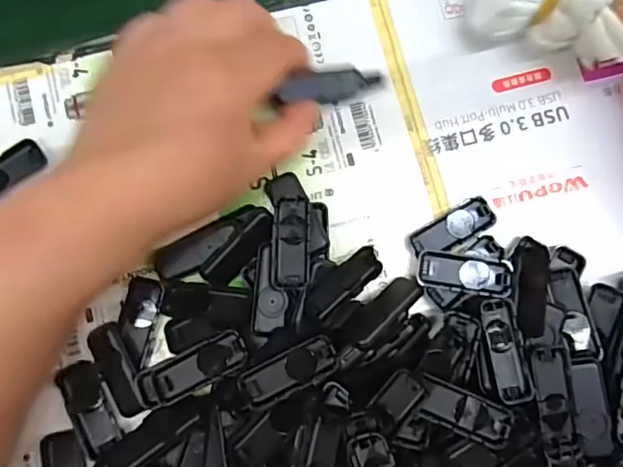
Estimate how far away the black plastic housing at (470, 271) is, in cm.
26.7
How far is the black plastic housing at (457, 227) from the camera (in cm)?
27.6
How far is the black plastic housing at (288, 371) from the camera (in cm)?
24.7
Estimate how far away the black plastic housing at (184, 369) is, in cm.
25.0
